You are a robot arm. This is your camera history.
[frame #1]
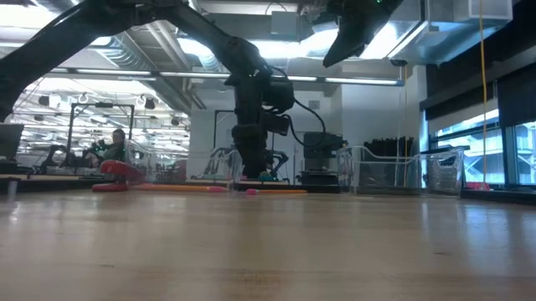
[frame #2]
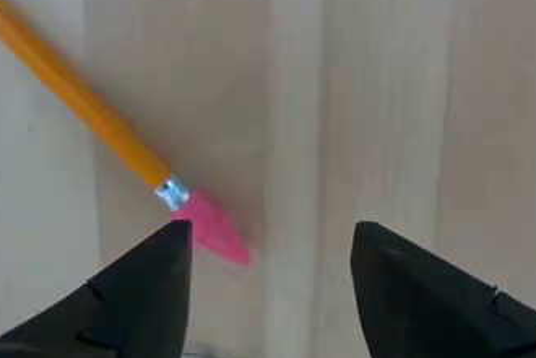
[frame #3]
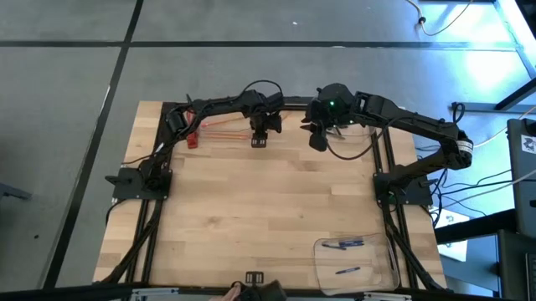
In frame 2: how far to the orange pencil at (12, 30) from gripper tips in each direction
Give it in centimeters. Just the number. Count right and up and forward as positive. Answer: -6.5, 4.0, 4.0
